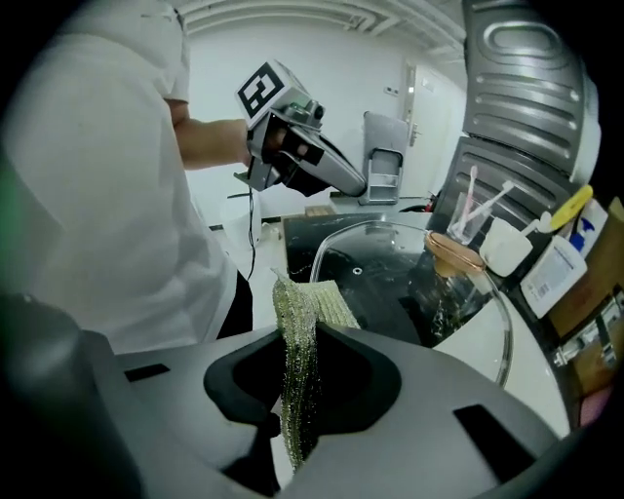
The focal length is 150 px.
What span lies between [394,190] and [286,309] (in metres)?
2.227

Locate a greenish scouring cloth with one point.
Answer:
(298,381)

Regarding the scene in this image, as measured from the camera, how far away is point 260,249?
155.0 centimetres

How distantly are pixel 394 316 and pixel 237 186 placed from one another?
1888mm

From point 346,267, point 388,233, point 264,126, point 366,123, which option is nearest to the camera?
point 264,126

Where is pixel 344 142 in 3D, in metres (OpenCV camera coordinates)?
(0.422, -1.291, 1.546)

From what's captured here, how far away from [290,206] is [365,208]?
993mm

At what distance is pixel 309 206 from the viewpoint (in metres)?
1.988

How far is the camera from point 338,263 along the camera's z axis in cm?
19.8

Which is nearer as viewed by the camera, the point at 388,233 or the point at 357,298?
the point at 357,298

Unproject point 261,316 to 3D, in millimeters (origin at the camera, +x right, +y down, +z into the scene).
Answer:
(-352, 496, 992)

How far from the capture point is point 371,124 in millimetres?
1292

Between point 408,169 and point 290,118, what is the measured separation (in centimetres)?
249.8

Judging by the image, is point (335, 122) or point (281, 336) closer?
point (281, 336)

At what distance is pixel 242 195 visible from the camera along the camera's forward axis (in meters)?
1.570

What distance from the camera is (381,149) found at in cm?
143.8

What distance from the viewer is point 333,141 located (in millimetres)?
1525

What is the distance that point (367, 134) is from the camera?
1.355 metres
